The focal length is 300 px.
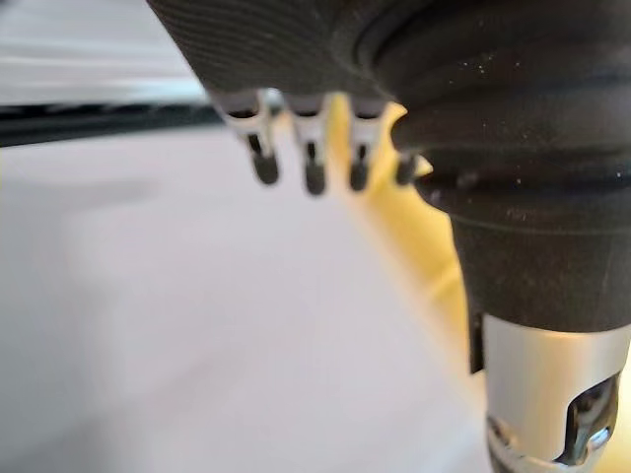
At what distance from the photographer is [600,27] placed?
0.135 feet

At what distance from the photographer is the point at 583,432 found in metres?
0.06

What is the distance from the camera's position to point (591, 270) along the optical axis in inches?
2.08

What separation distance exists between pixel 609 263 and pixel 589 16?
39mm

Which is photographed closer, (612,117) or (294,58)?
(612,117)

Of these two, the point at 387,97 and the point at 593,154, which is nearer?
the point at 593,154

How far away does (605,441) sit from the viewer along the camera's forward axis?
0.210 feet

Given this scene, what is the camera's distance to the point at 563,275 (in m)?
0.06

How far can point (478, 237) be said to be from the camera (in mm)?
64

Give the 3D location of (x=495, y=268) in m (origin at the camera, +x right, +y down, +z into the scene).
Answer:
(0.036, 0.005, 0.063)

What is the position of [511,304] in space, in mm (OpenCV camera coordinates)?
(39, 13, 63)

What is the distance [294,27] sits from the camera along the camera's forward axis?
6.0 cm

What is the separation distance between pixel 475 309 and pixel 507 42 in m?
0.05

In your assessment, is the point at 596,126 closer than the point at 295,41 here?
Yes

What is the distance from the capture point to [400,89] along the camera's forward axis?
61 millimetres

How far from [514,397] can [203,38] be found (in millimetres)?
107

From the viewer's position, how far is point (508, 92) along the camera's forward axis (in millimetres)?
46

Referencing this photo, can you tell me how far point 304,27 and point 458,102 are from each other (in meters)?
0.03

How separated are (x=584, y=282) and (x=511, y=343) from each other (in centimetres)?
2.0

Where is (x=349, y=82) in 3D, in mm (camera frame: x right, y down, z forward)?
(6, -42, 77)

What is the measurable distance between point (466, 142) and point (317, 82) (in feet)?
0.14
